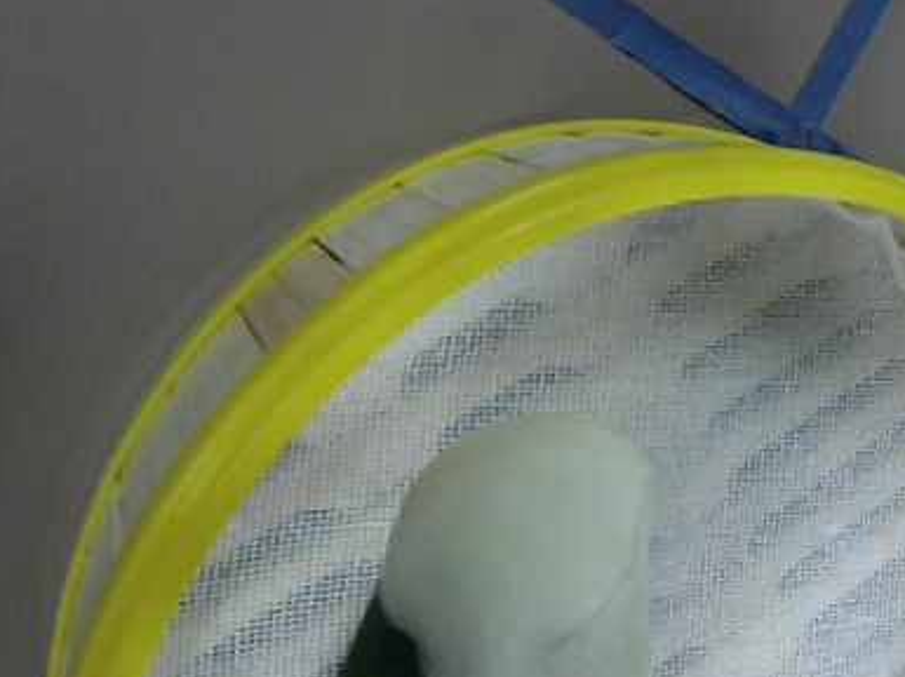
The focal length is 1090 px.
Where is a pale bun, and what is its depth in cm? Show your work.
Pixel: (534, 579)
Opposite edges: (382, 605), (650, 600)
Apparent size = sqrt((650 - 382)^2 + (605 - 600)^2) = 268 px
Actual size: about 3.6 cm
Distance = focal length * actual size / apparent size = 1090 * 3.6 / 268 = 14.6 cm
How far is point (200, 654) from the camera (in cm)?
18.2
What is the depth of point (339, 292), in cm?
16.1
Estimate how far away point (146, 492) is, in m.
0.173
